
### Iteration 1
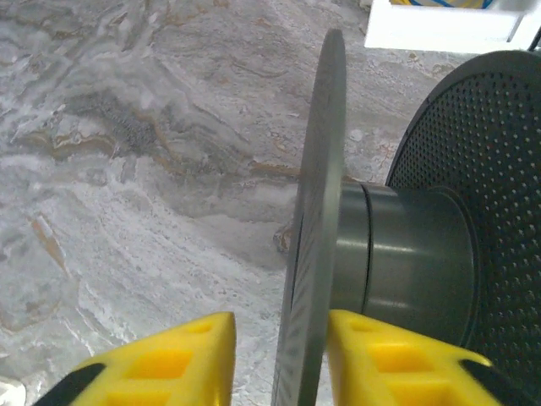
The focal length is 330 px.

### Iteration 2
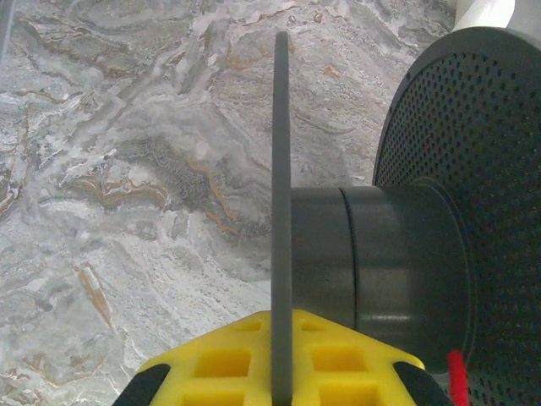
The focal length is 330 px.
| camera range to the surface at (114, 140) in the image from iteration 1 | 27.5 centimeters |
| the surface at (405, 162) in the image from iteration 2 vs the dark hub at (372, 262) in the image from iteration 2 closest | the dark hub at (372, 262) in the image from iteration 2 |
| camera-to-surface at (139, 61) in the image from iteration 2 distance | 27.2 centimeters |
